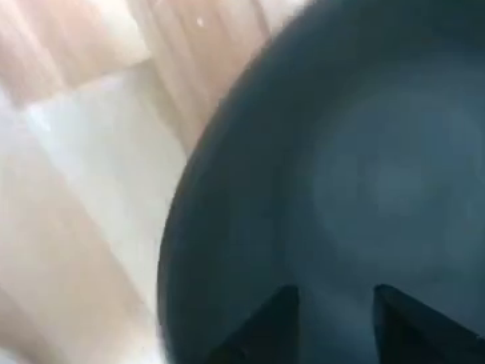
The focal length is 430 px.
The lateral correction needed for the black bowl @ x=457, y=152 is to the right.
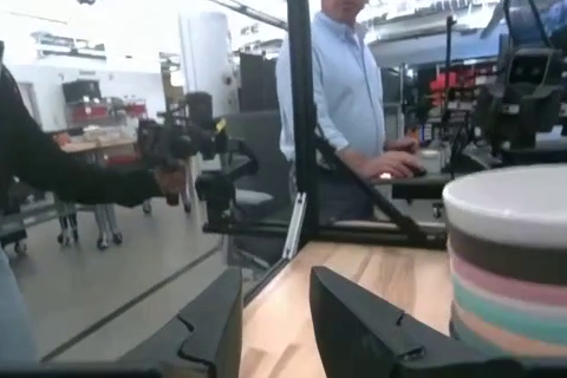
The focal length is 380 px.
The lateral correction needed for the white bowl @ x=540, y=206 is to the right.
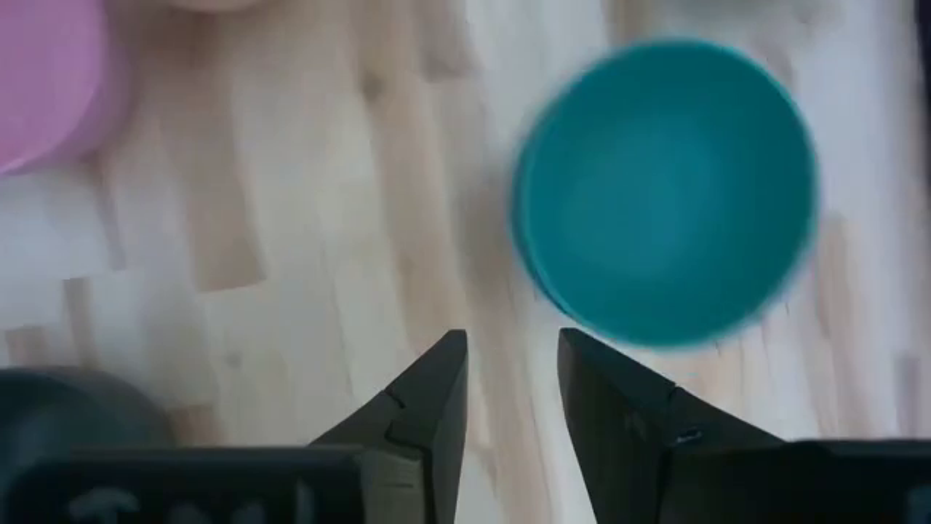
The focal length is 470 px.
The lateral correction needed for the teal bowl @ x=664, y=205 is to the right.
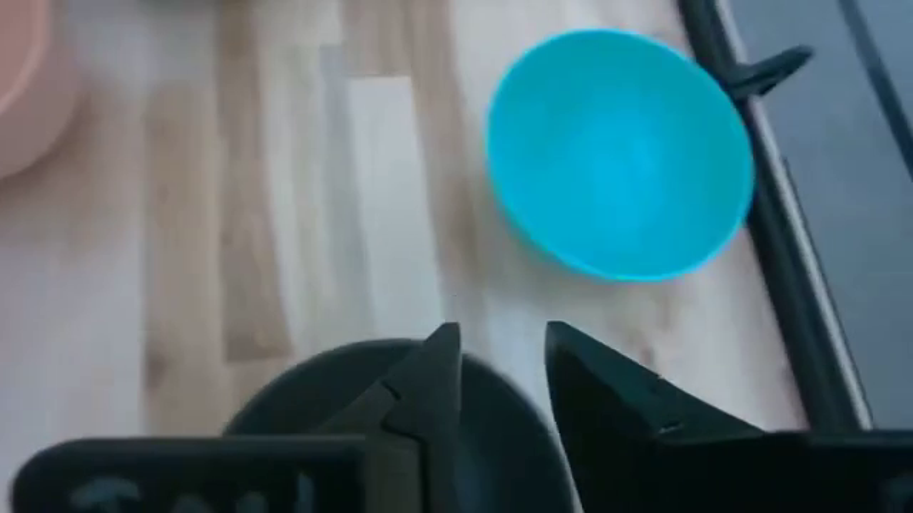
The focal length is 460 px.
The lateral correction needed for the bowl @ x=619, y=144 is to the right.
